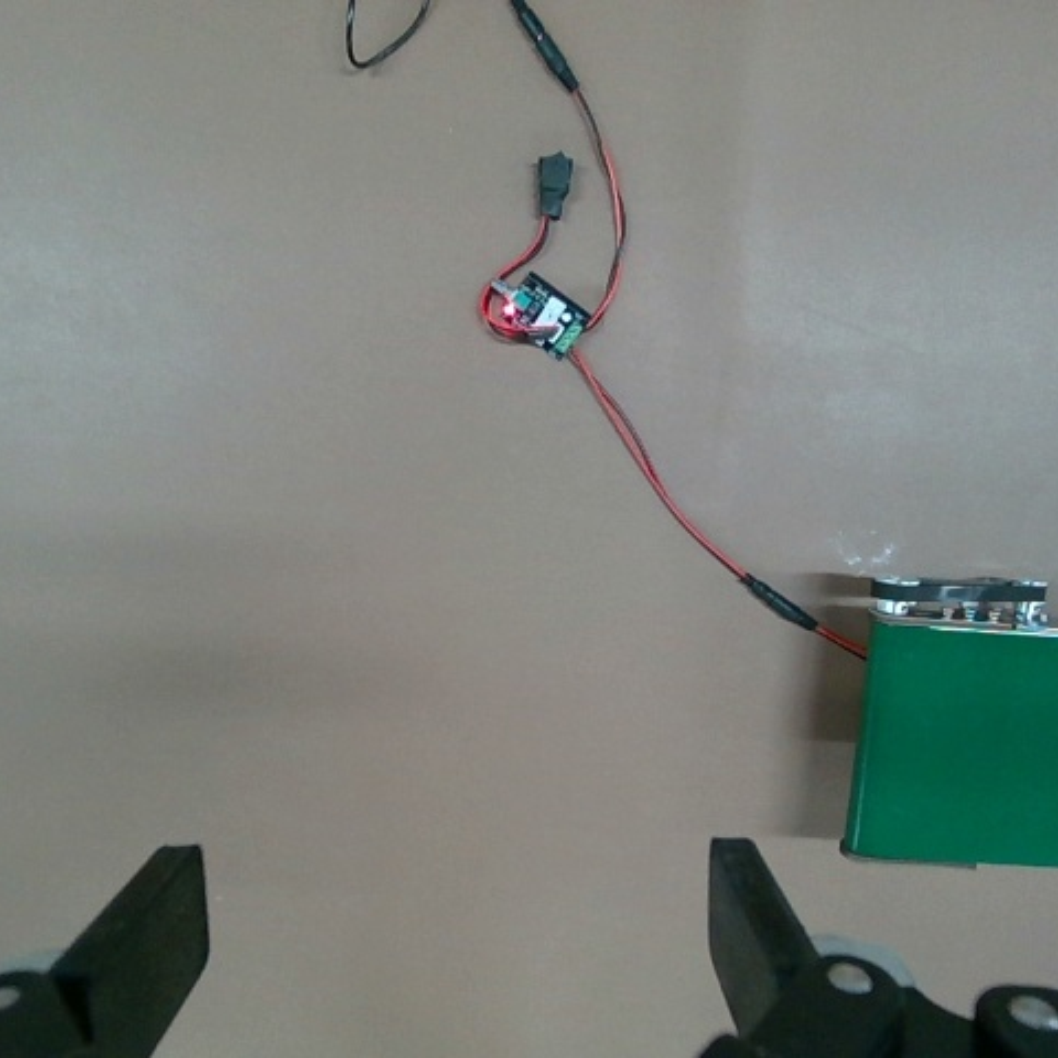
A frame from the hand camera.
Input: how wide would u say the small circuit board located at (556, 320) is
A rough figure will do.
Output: About 4 cm, judging by the image.
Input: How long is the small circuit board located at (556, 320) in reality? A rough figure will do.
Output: I'd put the small circuit board located at (556, 320) at 5 cm.
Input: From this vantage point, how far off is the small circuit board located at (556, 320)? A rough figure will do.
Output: Around 54 cm.
